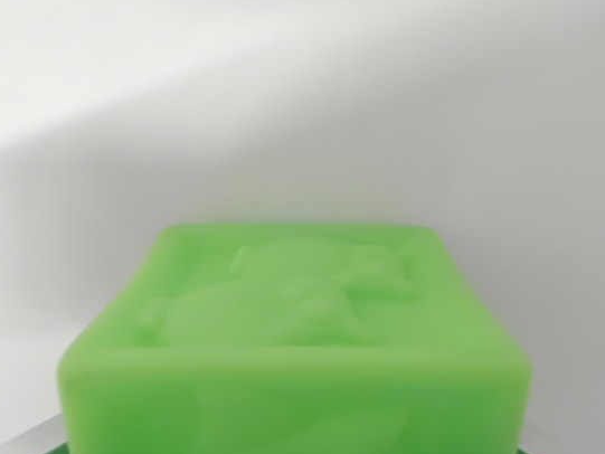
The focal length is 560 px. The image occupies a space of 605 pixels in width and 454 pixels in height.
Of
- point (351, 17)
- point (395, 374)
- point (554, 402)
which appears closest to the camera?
point (395, 374)

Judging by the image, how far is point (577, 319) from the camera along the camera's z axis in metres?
0.121

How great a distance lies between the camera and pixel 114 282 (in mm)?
119

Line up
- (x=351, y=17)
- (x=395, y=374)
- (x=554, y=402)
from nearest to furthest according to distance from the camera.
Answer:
(x=395, y=374) → (x=351, y=17) → (x=554, y=402)

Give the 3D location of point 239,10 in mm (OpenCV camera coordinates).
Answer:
(-11, -40, 104)

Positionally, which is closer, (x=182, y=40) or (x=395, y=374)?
(x=395, y=374)

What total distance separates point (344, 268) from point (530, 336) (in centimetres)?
5.4

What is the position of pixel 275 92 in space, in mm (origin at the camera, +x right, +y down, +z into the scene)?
(-5, -26, 108)

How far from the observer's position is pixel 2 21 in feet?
0.343

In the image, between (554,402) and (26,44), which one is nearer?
(26,44)

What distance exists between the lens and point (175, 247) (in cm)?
10.0

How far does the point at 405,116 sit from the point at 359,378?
2.28 inches

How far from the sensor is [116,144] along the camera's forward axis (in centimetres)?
11.1

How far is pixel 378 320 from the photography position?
0.266ft

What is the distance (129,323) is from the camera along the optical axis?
7.7 centimetres

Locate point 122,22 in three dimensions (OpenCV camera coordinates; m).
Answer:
(-0.033, -0.037, 0.105)

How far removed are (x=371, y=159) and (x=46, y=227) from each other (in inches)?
2.64

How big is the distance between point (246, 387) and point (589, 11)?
0.297ft

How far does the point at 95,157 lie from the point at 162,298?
4.2cm

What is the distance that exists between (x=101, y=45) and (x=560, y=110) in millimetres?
87

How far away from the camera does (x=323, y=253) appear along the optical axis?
0.315 ft

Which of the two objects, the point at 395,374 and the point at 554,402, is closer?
the point at 395,374

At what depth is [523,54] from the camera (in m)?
0.106
